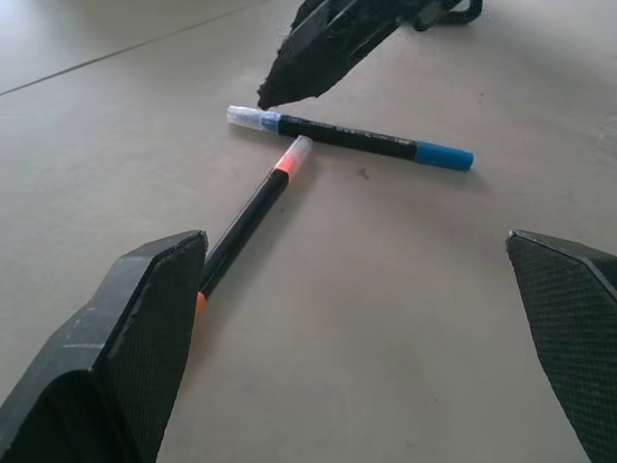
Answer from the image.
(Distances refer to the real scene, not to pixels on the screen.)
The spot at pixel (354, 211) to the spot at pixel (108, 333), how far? They're about 0.160 m apart.
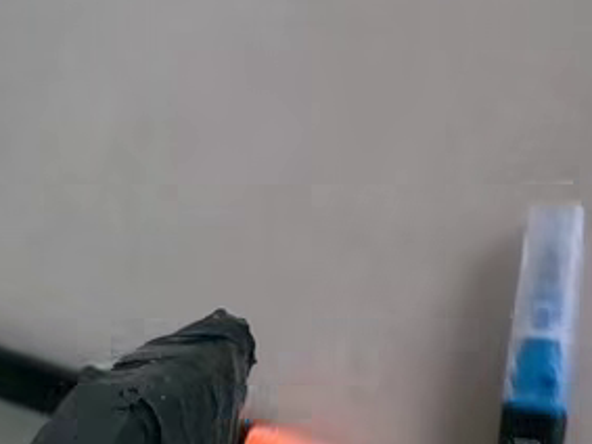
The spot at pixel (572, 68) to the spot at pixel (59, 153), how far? They're about 0.100 m apart.
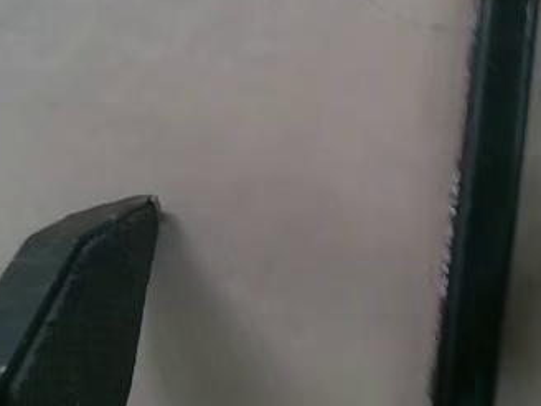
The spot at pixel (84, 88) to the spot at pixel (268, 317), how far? They're about 0.046 m apart.
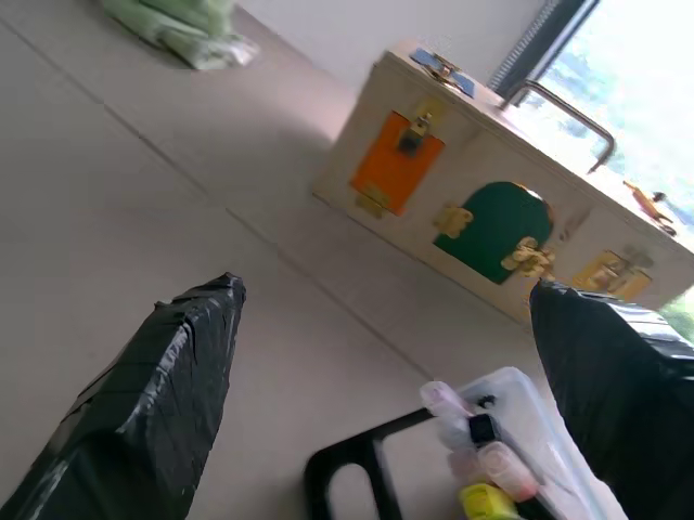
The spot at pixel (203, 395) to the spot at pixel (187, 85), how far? They're about 0.391 m apart.
